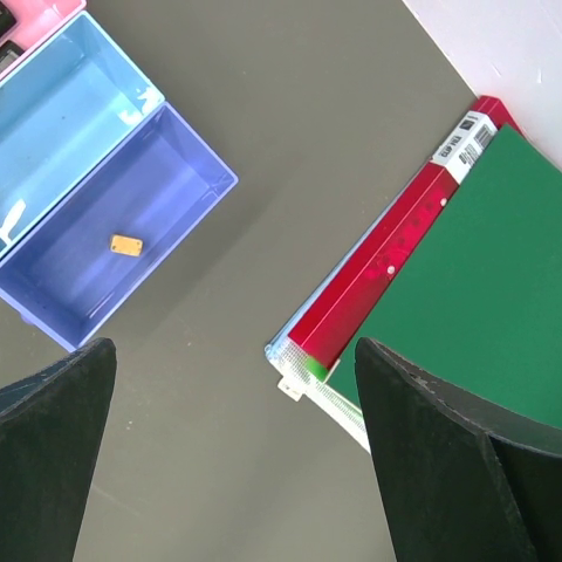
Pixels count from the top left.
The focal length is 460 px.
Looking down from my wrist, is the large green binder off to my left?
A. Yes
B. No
B.
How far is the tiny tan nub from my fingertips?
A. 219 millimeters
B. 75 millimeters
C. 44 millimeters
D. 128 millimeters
A.
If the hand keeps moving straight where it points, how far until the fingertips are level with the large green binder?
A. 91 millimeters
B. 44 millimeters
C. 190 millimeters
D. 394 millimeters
C.
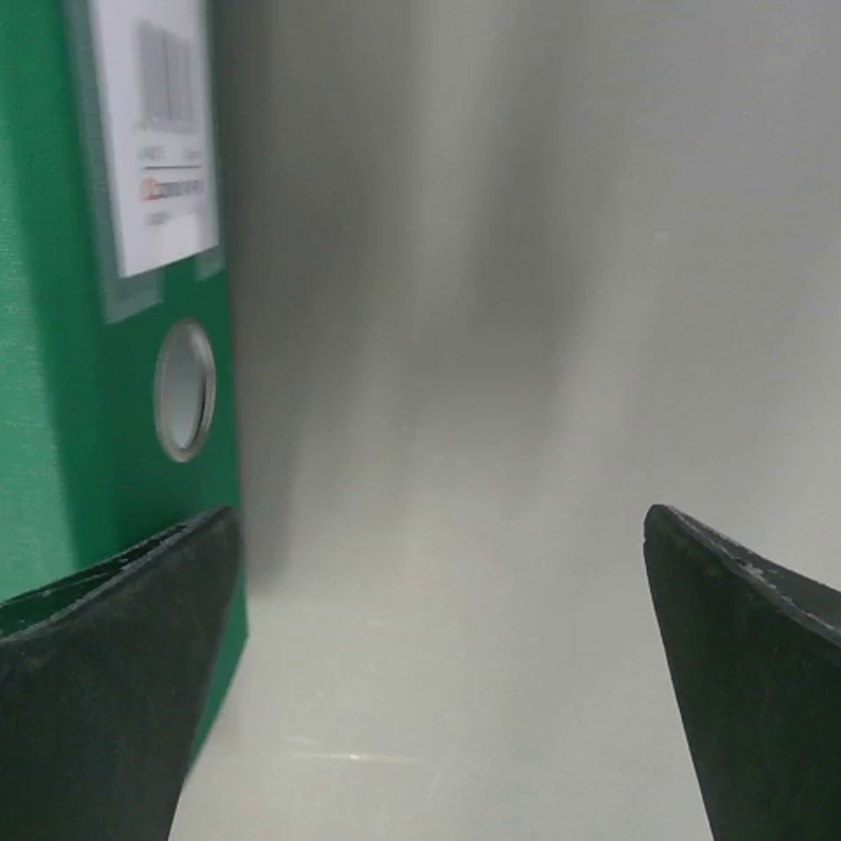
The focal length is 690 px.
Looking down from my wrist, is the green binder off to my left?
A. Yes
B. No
A.
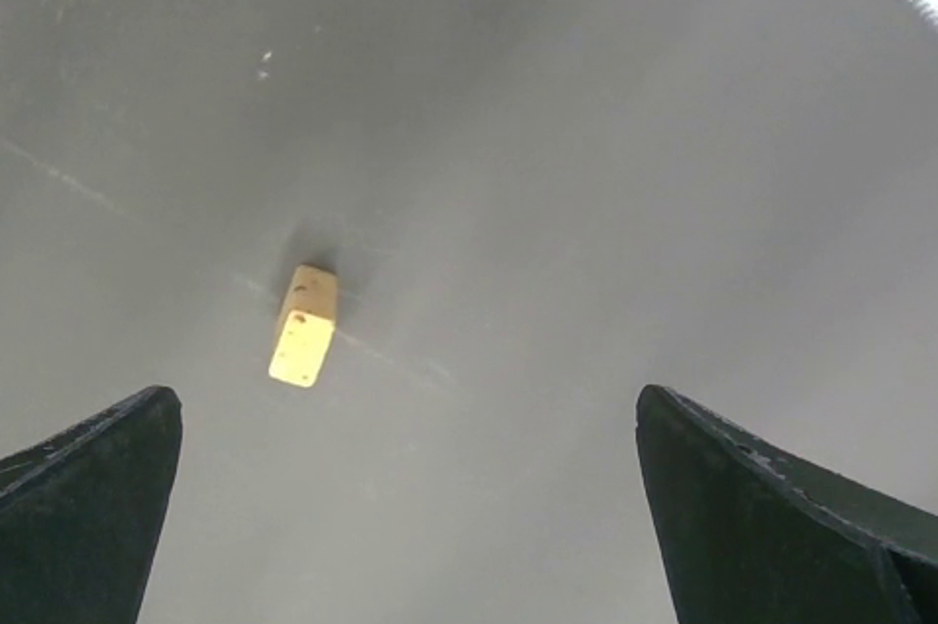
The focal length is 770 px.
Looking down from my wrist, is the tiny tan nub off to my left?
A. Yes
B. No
A.
